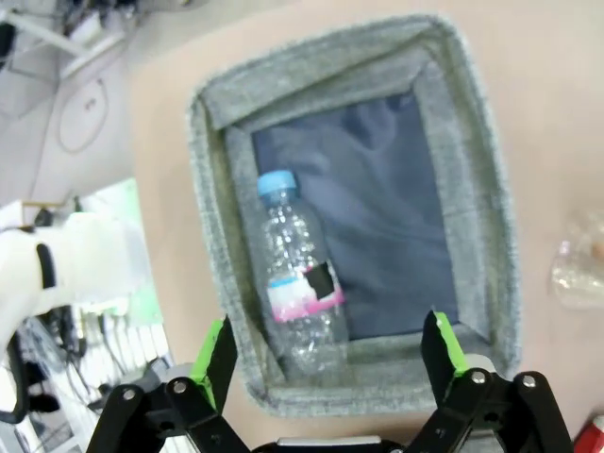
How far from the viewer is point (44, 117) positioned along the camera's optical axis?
1.543 metres

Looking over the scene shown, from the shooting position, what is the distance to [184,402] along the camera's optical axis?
0.090 meters

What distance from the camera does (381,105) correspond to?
0.957 ft

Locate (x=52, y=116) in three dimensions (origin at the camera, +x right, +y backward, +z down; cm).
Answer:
(-139.9, -152.5, -66.2)

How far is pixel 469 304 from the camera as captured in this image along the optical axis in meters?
0.274

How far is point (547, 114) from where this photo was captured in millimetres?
261

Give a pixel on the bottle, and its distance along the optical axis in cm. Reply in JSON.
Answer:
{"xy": [297, 284], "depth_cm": 26.6}

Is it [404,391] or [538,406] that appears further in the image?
[404,391]

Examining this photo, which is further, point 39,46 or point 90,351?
point 39,46

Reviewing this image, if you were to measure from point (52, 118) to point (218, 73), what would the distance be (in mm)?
1913

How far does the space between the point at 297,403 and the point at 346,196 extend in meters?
0.182

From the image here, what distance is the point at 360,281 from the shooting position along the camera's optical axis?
30.3 centimetres

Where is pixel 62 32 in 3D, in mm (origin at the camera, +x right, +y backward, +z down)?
(-1391, -1433, -1180)

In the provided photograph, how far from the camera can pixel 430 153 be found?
0.284m

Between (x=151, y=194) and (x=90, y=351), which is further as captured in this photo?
(x=90, y=351)

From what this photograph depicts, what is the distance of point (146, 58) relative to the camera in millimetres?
1366

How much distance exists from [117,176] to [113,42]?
2.384ft

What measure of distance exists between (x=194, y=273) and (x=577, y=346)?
1.347 feet
